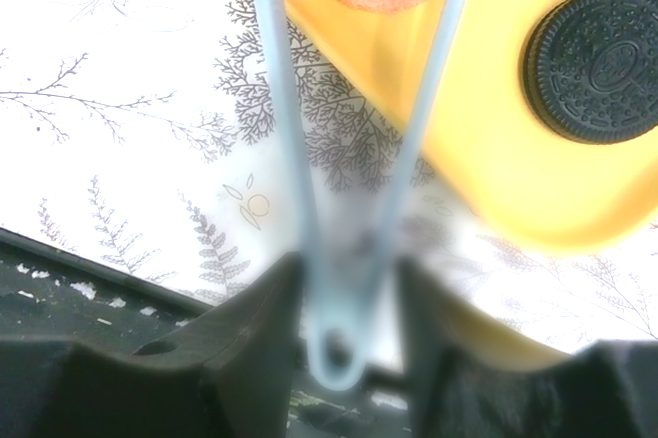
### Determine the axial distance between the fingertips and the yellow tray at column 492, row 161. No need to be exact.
1 inch

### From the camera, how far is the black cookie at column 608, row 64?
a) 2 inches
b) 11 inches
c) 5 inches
c

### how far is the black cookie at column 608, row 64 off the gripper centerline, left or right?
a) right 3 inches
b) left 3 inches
a

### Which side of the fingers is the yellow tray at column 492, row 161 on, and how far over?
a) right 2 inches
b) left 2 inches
a

